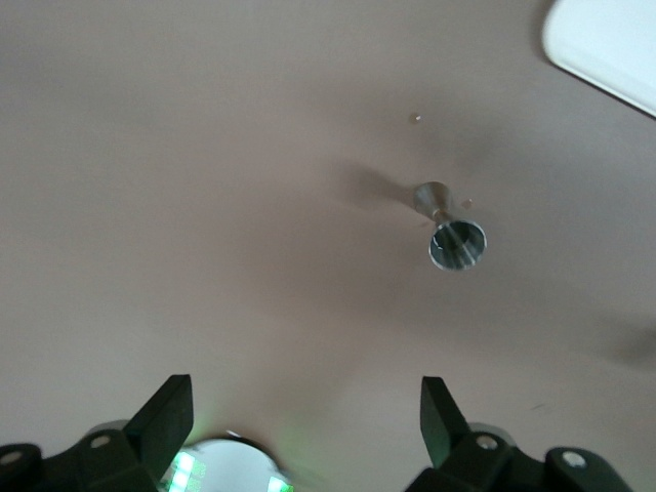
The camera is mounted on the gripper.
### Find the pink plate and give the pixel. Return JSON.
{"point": null}

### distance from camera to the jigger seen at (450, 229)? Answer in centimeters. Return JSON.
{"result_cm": 34.3}

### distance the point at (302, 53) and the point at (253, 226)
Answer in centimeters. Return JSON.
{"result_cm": 19.0}

